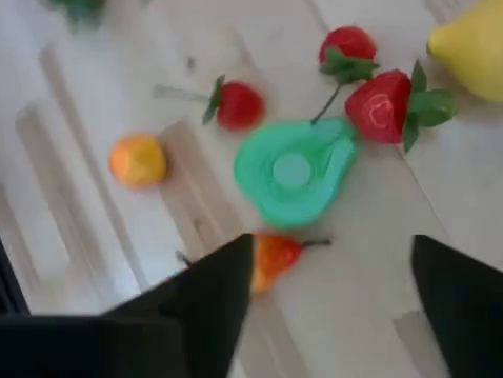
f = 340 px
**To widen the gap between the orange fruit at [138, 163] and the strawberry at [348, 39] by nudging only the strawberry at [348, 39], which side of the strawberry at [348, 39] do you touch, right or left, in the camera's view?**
Left

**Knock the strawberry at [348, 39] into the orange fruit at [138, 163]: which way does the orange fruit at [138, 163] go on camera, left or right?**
Left

